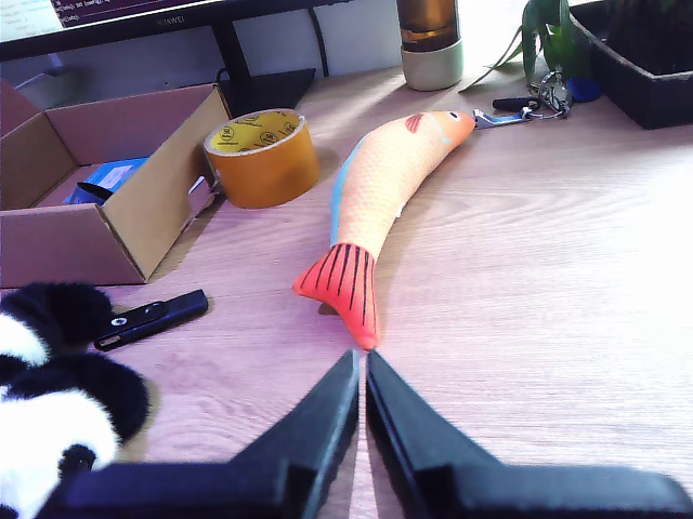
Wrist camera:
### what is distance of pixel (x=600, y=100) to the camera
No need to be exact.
Depth: 443 mm.

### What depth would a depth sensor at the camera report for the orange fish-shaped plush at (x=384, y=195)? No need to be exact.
Depth: 318 mm.

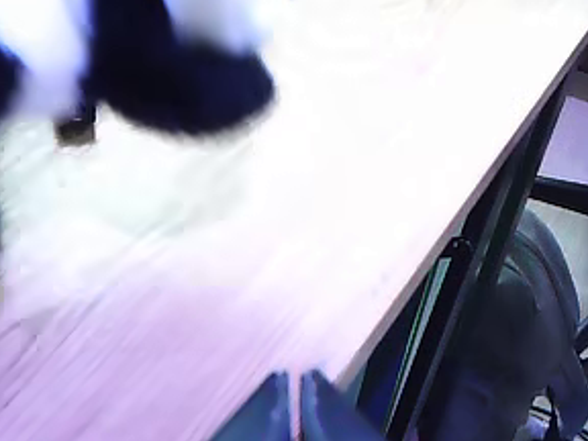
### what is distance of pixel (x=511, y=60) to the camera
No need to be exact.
Depth: 501 mm.

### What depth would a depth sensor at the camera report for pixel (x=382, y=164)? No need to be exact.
Depth: 415 mm.

